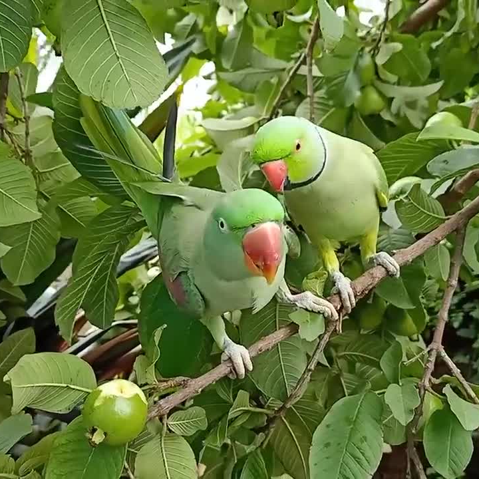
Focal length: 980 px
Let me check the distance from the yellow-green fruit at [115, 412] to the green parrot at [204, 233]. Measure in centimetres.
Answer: roughly 13.9 centimetres
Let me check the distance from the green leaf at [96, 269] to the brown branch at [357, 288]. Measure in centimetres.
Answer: roughly 21.6 centimetres
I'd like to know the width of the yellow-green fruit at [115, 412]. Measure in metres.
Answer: roughly 0.045 metres
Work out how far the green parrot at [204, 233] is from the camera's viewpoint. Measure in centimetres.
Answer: roughly 67.1 centimetres
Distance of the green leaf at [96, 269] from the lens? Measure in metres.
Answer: roughly 0.807 metres
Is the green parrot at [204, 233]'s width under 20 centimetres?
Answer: yes
